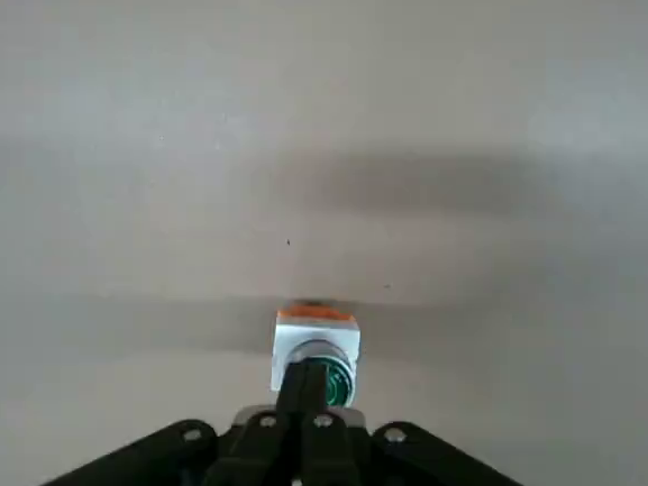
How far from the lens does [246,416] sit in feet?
0.37

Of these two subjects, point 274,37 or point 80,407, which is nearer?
point 274,37

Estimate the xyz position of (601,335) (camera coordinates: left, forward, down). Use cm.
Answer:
(-15.1, 23.2, 5.0)

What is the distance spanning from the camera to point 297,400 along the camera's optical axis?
123 mm

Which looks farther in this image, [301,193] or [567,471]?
[567,471]

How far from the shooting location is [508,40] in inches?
7.98

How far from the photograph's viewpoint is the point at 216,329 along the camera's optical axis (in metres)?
0.23

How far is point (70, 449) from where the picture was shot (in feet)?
0.82

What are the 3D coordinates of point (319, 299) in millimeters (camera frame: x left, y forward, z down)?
(2, 230, 30)

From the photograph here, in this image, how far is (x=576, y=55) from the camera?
0.668 ft

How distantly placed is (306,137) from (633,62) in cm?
16.1

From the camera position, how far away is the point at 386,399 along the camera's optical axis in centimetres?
24.1

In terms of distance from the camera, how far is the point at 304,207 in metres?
0.22

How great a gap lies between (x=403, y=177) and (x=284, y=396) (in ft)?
0.42

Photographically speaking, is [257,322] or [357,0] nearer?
[357,0]

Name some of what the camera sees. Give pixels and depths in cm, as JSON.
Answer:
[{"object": "switch", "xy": [317, 354], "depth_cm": 17.9}]

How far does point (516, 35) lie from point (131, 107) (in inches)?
7.31

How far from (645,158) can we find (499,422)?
0.16 m
